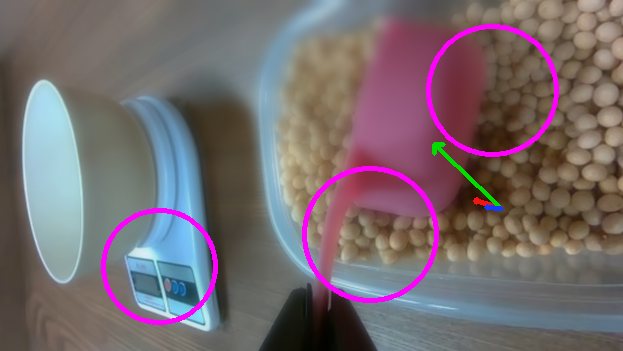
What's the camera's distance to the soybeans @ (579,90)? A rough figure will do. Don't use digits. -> Twelve centimetres.
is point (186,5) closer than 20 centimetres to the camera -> No.
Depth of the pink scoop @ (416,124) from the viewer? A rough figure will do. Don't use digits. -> Eleven centimetres.
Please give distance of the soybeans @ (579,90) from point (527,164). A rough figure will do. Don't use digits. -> Three centimetres.
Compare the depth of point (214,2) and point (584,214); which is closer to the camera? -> Point (584,214).
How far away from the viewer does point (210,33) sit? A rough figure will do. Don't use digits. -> Thirty-two centimetres.
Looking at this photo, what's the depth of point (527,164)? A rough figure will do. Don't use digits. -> Thirteen centimetres.
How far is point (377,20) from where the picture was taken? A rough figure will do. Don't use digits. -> Fourteen centimetres.
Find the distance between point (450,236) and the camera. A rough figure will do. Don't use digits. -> Fourteen centimetres.
